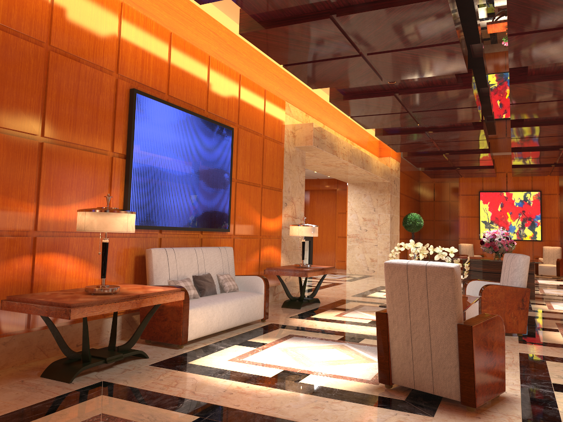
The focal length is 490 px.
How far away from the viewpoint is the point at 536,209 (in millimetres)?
16777

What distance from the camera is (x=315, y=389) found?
355cm

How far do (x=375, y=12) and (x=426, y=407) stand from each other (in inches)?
137

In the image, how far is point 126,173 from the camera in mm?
4977

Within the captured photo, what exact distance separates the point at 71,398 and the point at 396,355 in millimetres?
2255

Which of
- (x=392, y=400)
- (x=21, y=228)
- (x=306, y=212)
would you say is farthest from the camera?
(x=306, y=212)

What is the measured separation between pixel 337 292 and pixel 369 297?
89 centimetres

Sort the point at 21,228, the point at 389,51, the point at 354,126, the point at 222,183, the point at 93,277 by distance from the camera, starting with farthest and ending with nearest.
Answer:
the point at 354,126, the point at 222,183, the point at 389,51, the point at 93,277, the point at 21,228

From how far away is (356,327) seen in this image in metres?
6.04

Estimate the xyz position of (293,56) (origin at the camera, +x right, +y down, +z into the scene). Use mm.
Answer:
(144, -1643, 5939)

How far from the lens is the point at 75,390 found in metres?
3.39

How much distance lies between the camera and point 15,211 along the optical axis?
3.88 metres

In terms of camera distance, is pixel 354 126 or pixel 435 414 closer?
pixel 435 414

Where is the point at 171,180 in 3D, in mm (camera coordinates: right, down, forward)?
(-1262, -126, 5577)

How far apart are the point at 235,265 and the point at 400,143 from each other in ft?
19.3

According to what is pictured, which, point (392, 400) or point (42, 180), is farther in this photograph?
point (42, 180)

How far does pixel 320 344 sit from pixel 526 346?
2231 mm

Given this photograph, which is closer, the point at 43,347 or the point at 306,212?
the point at 43,347

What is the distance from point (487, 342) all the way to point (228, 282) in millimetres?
3292

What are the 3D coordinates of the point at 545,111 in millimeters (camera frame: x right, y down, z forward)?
(4371, -1332, 8078)

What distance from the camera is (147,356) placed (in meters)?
4.27

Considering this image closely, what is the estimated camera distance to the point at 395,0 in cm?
458

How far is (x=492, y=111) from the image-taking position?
11.6m
